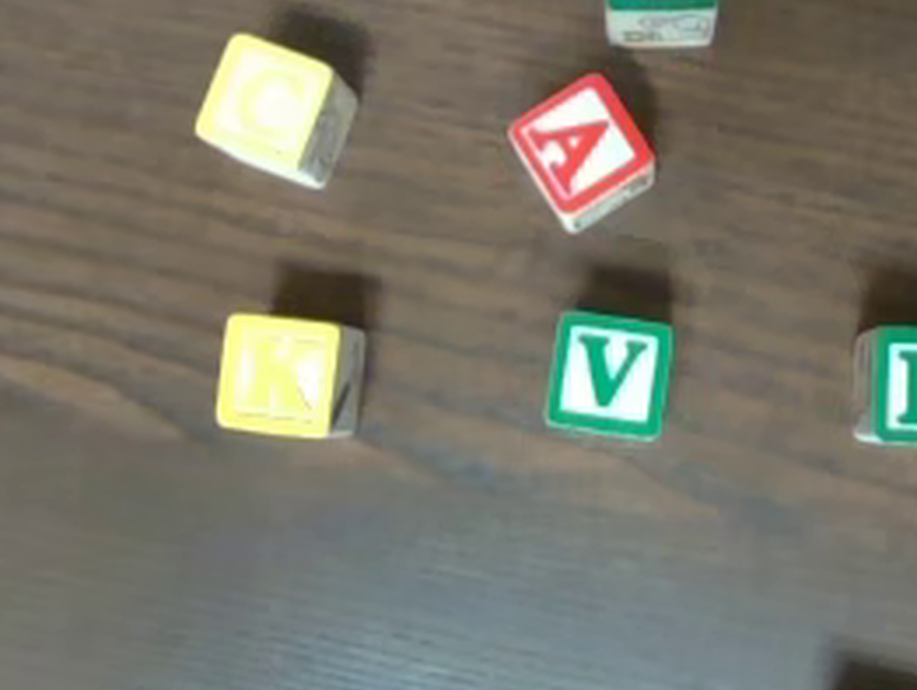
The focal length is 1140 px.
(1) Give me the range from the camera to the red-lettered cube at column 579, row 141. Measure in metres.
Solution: 0.298
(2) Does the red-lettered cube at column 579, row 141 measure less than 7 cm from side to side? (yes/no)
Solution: Yes
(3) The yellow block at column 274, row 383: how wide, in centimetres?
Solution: 3.1
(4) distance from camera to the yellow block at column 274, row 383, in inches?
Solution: 11.7
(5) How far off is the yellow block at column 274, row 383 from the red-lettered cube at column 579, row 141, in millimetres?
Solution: 102
